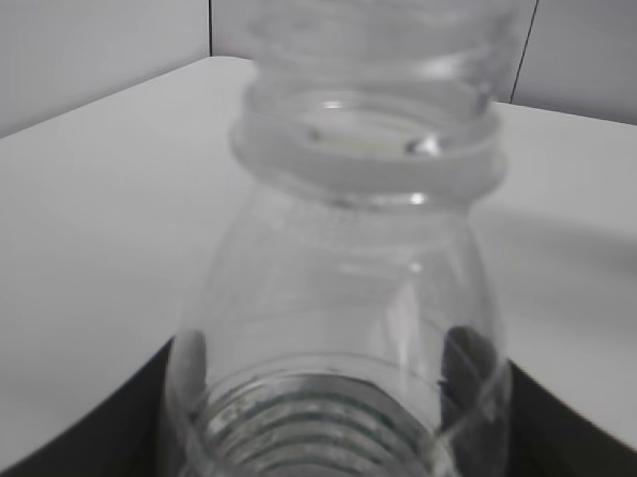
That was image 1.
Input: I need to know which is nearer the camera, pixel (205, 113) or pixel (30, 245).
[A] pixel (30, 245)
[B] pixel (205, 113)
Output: A
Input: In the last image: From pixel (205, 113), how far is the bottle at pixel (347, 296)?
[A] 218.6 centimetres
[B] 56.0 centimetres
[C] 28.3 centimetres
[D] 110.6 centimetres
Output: C
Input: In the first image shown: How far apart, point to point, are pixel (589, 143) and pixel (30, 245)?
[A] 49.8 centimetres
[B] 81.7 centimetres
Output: A
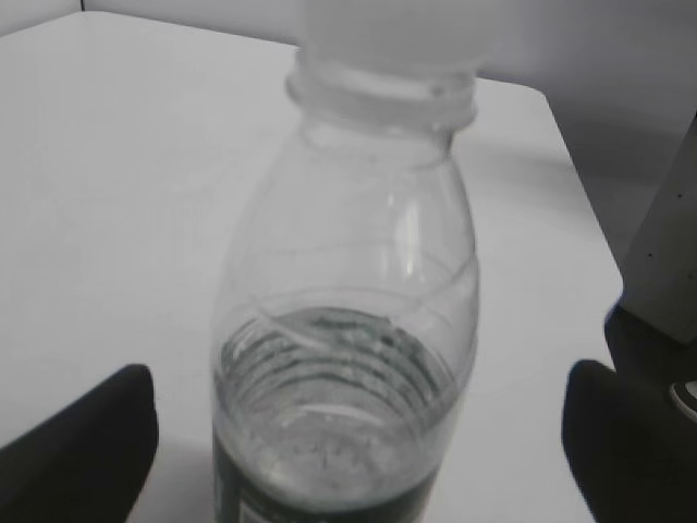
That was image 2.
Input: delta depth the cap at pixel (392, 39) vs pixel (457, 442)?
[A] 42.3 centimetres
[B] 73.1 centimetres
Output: A
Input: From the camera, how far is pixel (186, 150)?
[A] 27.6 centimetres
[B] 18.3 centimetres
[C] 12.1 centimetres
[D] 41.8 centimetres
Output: D
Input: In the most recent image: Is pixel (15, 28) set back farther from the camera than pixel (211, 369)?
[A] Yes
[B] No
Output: A
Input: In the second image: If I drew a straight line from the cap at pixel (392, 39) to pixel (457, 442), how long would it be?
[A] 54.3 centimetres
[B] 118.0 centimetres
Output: A
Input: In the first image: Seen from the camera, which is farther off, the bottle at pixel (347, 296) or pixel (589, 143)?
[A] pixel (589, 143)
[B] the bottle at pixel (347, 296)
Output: A
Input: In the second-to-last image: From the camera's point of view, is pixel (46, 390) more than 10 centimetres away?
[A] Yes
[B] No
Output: A
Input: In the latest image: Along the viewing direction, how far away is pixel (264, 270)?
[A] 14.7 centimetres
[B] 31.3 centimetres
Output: B
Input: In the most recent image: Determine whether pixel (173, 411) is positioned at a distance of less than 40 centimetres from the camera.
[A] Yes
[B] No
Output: A
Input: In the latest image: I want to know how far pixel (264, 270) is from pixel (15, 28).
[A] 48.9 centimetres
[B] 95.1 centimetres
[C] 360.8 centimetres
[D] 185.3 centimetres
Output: A
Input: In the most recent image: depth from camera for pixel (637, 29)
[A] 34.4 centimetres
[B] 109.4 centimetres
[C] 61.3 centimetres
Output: C
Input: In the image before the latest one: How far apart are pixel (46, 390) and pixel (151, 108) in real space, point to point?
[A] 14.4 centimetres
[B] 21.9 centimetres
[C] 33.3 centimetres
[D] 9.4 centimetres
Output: C
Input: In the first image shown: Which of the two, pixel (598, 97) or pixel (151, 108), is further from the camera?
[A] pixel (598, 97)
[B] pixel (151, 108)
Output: A
